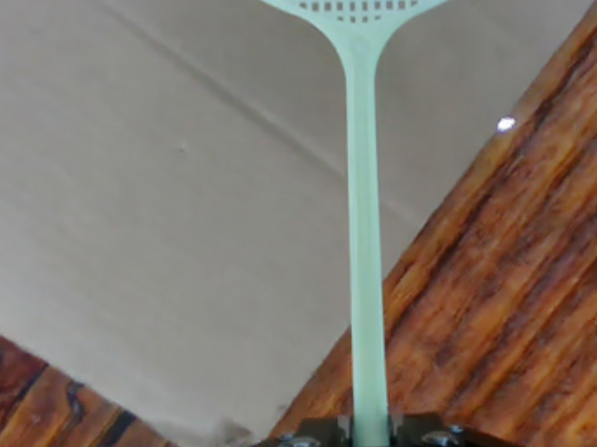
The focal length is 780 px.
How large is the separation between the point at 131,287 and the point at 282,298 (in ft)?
0.210

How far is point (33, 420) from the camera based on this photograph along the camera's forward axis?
364 mm

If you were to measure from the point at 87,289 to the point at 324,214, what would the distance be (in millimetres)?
105

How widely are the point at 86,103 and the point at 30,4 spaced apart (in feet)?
0.140

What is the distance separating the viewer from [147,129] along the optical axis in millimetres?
330

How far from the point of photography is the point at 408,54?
0.319 metres

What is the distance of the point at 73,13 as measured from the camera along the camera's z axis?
32.2cm

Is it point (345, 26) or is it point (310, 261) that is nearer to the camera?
point (345, 26)

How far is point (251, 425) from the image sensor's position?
356 mm

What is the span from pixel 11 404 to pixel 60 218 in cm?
9.0

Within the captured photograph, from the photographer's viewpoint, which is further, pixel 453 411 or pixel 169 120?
pixel 453 411

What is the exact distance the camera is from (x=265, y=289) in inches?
13.47

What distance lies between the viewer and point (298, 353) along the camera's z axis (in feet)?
1.142

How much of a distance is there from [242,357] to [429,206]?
4.14 inches

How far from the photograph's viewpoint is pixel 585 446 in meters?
0.360

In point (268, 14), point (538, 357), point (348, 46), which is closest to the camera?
point (348, 46)

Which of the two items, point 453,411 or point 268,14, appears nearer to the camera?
point 268,14

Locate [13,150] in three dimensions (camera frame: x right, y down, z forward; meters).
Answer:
(-0.115, -0.030, 0.334)

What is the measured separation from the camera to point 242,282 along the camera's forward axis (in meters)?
0.342

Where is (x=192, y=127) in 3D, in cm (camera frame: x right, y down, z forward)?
(-4.3, -3.9, 32.9)

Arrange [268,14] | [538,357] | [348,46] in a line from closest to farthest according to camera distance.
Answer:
1. [348,46]
2. [268,14]
3. [538,357]

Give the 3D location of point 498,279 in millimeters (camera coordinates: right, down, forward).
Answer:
(89, 25, 343)

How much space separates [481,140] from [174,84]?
128mm
